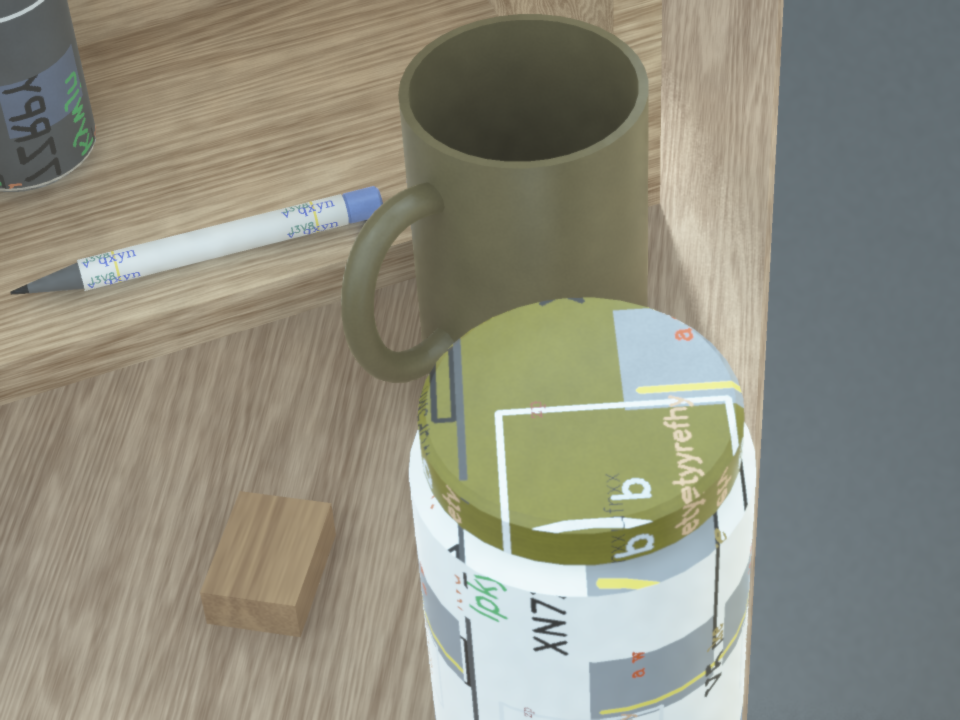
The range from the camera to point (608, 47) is 26.1in.
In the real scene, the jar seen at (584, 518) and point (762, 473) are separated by 44.5in, point to point.
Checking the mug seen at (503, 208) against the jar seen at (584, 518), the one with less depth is the jar.
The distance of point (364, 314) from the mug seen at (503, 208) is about 2.1in.
